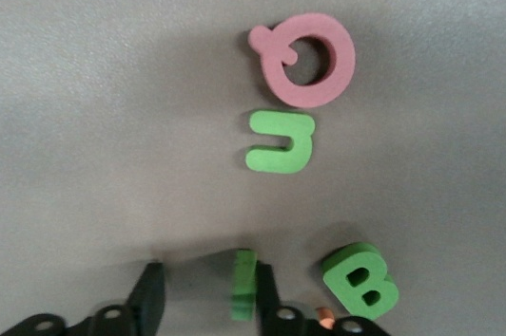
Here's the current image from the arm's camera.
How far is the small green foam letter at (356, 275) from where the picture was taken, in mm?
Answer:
That's 156 millimeters.
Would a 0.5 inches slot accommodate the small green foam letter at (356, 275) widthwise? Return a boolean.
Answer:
false
